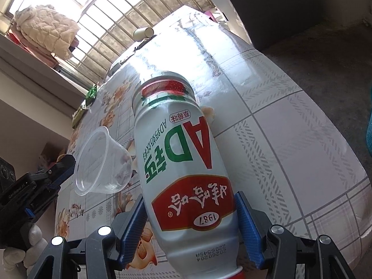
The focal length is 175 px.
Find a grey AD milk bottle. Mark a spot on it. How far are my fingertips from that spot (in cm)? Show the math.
Where the fingertips would meet: pixel (191, 202), depth ≈ 12.9 cm
Grey AD milk bottle: pixel (183, 171), depth ≈ 9.8 cm
Forward = object depth − fingertip depth = 9.8 − 12.9 = -3.1 cm
Right of the fingertips ≈ -0.5 cm
Down from the fingertips ≈ -2.7 cm
Distance = √(forward² + right² + down²) = √((-3.1)² + (-0.5)² + (-2.7)²) = 4.1 cm
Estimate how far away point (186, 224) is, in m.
0.089
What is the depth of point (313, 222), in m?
0.086
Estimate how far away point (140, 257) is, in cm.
15.5
